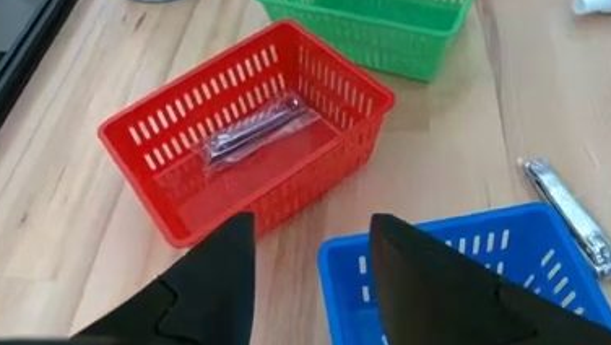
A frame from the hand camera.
Does the spot at pixel x=280, y=161 appear deeper in the image than the spot at pixel x=267, y=210? Answer: yes
Quick check: how far is the spot at pixel x=280, y=161 from the spot at pixel x=444, y=249? [cm] Answer: around 27.3 cm
depth of the spot at pixel x=213, y=119
[cm] Answer: around 36.6 cm
Estimate the real-world distance between the spot at pixel x=324, y=220 and the spot at pixel x=267, y=210. [cm] Answer: around 4.5 cm
Of the spot at pixel x=108, y=183 and the spot at pixel x=444, y=249, which lies nearer to the camera? Answer: the spot at pixel x=444, y=249
Which is nearer to the camera, would you say: the spot at pixel x=254, y=104 or the spot at pixel x=324, y=220? Answer: the spot at pixel x=324, y=220
Distance of the spot at pixel x=254, y=104 relative to the spot at pixel x=213, y=119? [cm] Answer: around 3.3 cm
